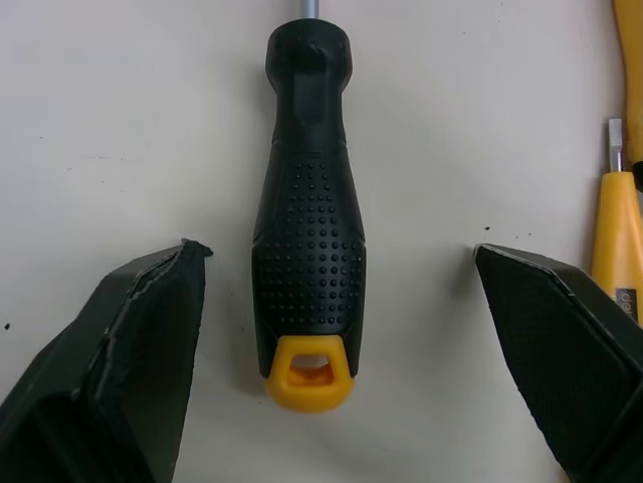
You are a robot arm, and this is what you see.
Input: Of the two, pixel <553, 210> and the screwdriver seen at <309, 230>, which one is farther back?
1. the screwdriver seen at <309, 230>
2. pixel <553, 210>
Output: 2.
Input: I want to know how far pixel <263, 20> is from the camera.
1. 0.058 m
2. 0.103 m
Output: 2.
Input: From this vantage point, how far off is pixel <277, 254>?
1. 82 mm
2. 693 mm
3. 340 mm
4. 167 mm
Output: 1.
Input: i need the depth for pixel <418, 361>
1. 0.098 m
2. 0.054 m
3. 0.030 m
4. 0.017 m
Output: 1.
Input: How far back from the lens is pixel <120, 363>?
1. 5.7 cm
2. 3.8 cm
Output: 1.
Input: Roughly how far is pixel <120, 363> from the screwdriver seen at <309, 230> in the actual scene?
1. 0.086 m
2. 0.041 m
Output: 2.
